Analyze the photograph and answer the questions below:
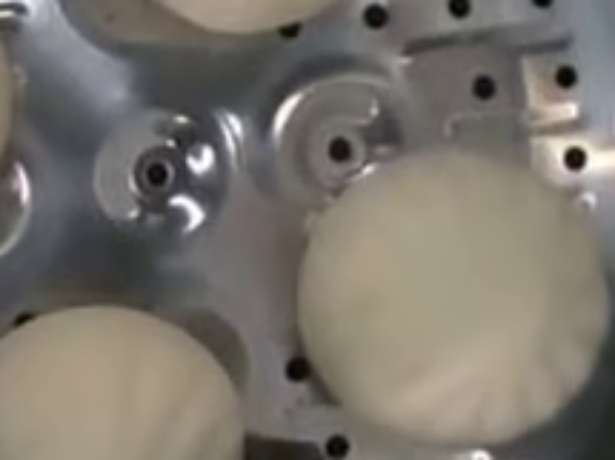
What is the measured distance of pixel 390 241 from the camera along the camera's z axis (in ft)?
0.754

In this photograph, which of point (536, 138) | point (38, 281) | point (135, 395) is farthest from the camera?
point (536, 138)

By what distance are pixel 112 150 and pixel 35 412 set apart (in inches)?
2.94

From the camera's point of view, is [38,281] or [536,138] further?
[536,138]

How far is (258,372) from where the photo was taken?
262 mm

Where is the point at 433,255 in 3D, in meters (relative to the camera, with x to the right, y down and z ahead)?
(0.027, 0.006, 0.228)

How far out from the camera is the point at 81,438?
21.0 cm

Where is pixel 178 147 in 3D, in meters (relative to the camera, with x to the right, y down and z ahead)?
(-0.035, -0.022, 0.253)

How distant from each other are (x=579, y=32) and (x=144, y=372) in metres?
0.153

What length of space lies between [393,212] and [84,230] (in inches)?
3.10

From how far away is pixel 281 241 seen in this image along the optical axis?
0.863ft

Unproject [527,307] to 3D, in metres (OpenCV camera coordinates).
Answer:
(0.047, 0.018, 0.228)

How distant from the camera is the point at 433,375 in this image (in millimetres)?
226

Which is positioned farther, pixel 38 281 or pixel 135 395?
pixel 38 281

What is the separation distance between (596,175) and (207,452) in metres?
0.136

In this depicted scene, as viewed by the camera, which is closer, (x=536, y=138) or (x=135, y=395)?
(x=135, y=395)

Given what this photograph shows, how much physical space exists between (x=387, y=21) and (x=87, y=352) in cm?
12.3

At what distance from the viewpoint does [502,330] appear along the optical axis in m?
0.226

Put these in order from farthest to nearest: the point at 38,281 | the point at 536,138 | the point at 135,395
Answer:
the point at 536,138
the point at 38,281
the point at 135,395

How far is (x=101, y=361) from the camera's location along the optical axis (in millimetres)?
219

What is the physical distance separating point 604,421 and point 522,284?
0.075 m

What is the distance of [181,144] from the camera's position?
0.253 metres

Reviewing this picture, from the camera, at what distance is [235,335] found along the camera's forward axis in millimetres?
260
